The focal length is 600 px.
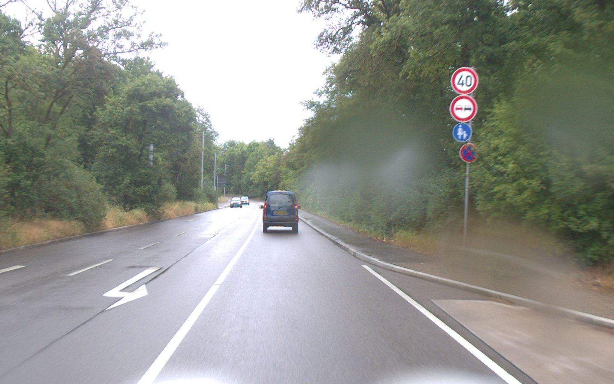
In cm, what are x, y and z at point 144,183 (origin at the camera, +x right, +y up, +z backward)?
(-940, 45, -3469)

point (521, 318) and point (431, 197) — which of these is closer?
point (521, 318)

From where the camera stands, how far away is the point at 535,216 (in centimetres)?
1127

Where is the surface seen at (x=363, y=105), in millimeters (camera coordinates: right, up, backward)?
(2492, 3618, -26349)

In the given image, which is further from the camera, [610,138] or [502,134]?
[502,134]

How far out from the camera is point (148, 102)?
33209 mm

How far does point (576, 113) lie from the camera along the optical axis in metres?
11.2

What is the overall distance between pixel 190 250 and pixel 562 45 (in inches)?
439

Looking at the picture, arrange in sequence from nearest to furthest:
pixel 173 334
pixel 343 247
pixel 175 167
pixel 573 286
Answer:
1. pixel 173 334
2. pixel 573 286
3. pixel 343 247
4. pixel 175 167

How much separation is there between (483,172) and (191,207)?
42.0 meters

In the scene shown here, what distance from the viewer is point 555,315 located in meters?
8.25

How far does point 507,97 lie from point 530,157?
7.60 feet

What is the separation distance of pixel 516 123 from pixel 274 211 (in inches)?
591

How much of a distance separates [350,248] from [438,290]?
22.0ft

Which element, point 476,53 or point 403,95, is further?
point 403,95

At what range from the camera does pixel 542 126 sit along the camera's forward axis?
1145cm

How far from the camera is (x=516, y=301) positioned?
9231 millimetres

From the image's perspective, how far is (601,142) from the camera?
11016 mm

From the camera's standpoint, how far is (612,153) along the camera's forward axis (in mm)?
10877

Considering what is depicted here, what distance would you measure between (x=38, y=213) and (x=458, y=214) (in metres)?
13.6

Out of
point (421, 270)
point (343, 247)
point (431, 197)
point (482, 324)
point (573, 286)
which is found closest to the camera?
point (482, 324)

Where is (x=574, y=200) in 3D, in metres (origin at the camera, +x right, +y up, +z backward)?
(4.82, -0.15, -10.83)

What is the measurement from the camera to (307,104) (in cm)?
4710
